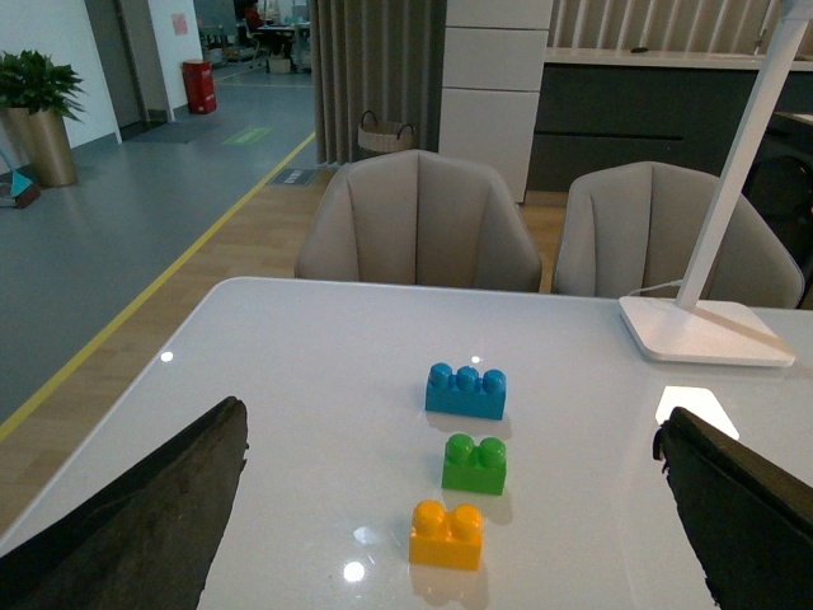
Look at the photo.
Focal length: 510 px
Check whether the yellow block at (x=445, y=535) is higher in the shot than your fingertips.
No.
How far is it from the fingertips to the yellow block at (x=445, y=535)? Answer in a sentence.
The yellow block at (x=445, y=535) is 37.0 centimetres away.
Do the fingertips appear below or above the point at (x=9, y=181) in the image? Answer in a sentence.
The fingertips appear below the point at (x=9, y=181) in the image.
